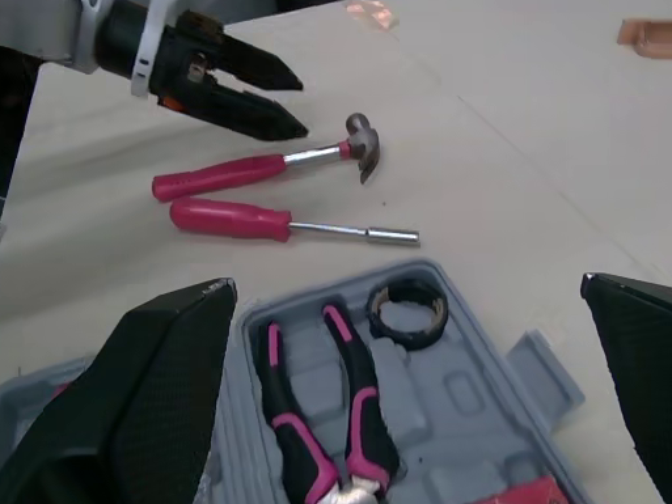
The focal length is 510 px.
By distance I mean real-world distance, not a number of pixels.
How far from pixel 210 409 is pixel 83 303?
281 millimetres

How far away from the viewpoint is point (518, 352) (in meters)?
0.236

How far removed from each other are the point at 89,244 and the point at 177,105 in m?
0.119

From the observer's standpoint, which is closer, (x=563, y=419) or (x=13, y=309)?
(x=563, y=419)

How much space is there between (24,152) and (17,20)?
0.203 metres

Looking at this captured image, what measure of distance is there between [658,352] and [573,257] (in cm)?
25.4

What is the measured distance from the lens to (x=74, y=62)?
0.339m

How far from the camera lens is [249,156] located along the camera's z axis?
0.431m

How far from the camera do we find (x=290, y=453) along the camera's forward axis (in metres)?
0.225

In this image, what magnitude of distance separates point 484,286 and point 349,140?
16.9 centimetres

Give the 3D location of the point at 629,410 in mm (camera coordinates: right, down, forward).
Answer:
(50, 27, 85)

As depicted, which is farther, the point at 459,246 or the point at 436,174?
the point at 436,174

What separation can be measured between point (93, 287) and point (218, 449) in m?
0.164

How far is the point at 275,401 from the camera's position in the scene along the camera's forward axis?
0.245 meters

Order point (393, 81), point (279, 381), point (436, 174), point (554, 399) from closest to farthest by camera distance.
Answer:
point (554, 399)
point (279, 381)
point (436, 174)
point (393, 81)

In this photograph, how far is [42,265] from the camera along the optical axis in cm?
36.2

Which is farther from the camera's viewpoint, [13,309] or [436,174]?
[436,174]

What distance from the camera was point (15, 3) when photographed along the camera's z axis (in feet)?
0.991

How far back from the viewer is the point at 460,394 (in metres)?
0.243

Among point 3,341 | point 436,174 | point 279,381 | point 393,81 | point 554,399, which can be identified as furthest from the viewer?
point 393,81

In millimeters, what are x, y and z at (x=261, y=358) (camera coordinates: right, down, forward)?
(-38, 54, 265)

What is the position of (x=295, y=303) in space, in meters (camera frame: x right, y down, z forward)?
(-0.022, 0.028, 0.287)

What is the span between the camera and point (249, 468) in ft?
0.733
